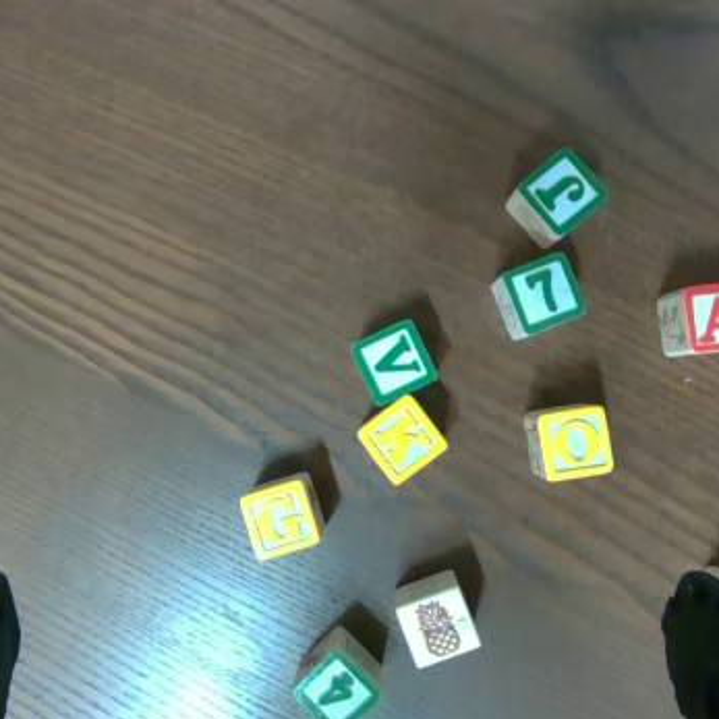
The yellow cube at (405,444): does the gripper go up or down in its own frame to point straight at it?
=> down
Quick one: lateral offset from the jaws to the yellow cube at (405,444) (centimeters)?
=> 3.2 centimeters to the right
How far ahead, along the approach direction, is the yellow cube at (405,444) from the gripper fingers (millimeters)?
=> about 184 millimeters
